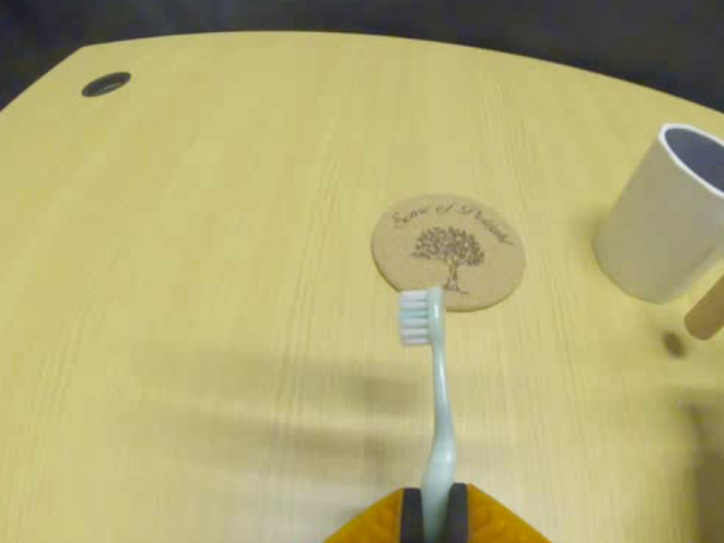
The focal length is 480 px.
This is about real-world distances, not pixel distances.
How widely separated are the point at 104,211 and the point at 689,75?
29.62 inches

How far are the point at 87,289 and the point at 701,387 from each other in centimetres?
40.1

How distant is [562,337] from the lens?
257 mm

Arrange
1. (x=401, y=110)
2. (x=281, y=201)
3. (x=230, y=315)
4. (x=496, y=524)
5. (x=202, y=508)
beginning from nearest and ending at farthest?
(x=496, y=524) → (x=202, y=508) → (x=230, y=315) → (x=281, y=201) → (x=401, y=110)

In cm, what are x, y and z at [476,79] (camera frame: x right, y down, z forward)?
(11.4, -23.6, 45.3)

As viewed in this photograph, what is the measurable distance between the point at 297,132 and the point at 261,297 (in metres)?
0.18

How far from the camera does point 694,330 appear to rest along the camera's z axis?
0.720 ft

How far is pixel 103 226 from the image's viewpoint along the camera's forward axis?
29.9 centimetres

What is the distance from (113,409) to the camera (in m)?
0.22

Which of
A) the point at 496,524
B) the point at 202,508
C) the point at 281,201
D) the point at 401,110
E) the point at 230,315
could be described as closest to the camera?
the point at 496,524

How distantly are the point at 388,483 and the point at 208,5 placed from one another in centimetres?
68.5

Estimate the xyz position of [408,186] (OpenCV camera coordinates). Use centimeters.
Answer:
(3.2, -7.0, 33.1)

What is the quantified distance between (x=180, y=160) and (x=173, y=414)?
8.85 inches

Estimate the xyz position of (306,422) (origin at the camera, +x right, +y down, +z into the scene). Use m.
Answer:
(-0.029, 0.083, 0.220)

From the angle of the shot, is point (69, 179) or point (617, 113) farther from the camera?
point (617, 113)

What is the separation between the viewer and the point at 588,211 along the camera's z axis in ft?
1.08

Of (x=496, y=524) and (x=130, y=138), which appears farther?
(x=130, y=138)

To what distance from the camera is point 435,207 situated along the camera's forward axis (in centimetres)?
31.5

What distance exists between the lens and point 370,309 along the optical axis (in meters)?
0.26

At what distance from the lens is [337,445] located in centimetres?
21.2

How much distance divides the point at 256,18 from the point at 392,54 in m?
0.24

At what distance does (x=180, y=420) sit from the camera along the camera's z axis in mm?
217

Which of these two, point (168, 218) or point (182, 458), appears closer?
point (182, 458)
